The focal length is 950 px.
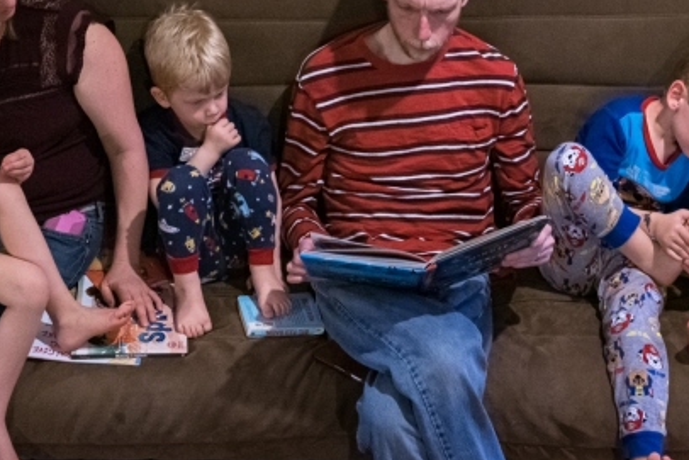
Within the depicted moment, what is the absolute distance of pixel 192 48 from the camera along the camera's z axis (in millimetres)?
1747

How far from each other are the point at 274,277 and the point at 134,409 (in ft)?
1.20

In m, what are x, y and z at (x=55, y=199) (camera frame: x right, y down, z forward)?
(-0.55, -0.06, 1.86)

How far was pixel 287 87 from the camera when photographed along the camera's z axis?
194 cm

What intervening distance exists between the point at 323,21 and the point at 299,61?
94mm

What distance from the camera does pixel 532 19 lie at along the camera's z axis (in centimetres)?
185

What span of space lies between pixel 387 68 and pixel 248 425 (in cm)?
69

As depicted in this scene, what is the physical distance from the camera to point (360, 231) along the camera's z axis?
1843 millimetres

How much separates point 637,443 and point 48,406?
1.01 m

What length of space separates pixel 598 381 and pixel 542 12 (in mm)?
711

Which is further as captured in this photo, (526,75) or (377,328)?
(526,75)

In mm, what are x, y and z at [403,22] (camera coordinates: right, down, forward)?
(102, -356, 1671)

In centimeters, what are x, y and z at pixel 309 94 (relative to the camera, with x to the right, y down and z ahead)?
(-6, -25, 181)

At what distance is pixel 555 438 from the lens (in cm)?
163

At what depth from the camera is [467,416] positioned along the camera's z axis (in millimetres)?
1529

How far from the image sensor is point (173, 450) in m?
1.68

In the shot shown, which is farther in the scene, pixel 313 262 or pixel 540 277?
pixel 540 277

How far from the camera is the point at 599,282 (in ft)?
5.99

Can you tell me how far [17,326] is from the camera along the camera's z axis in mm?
1650

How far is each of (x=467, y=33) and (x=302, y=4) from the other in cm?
32
